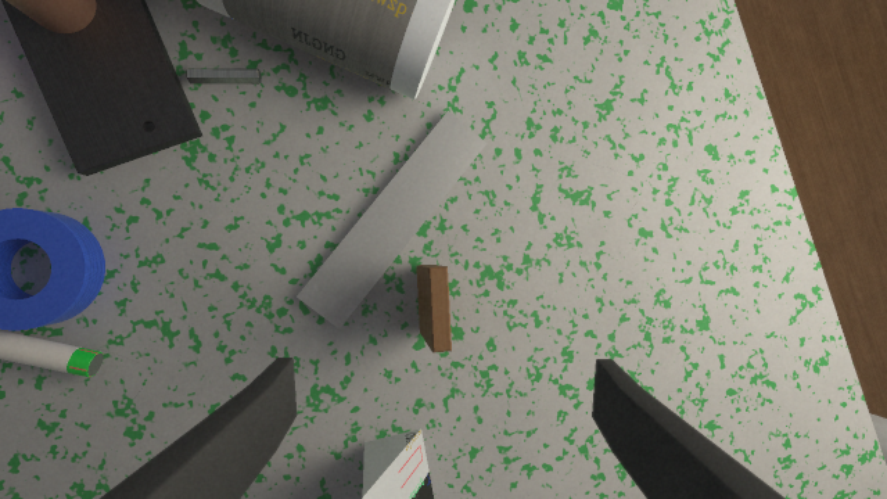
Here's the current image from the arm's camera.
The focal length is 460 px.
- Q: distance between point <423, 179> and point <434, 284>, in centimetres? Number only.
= 8
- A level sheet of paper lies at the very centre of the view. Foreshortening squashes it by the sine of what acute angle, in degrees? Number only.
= 81
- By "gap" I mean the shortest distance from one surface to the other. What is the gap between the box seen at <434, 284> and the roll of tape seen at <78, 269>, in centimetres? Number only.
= 18
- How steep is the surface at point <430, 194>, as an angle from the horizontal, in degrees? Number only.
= 0
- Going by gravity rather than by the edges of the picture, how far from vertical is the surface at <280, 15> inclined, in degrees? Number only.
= 27
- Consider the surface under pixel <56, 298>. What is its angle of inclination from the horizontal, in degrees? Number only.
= 0
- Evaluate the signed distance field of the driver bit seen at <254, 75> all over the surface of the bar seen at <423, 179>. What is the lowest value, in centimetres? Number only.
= 10
